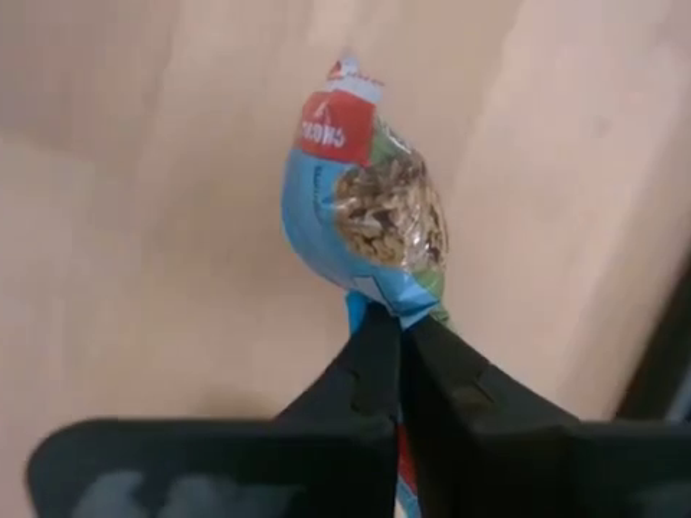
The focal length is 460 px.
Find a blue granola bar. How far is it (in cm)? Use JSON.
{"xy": [370, 216], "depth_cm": 9.1}
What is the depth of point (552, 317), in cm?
16.6
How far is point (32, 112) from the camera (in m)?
0.125
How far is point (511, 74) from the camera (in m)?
0.145
